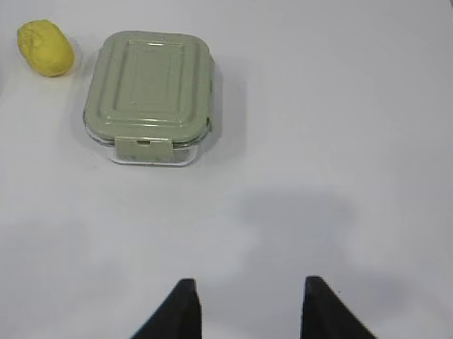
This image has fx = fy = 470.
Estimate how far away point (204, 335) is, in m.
0.350
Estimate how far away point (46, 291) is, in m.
0.358
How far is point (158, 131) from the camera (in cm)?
38.3
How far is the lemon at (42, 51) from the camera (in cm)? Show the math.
Real span ≈ 4.6 cm
Opposite edges: (27, 63), (64, 35)
Apparent span = √((64 - 27)² + (63 - 35)²) = 46 px
Depth = focal length × real span / apparent span = 470 × 4.6 / 46 = 47.0 cm
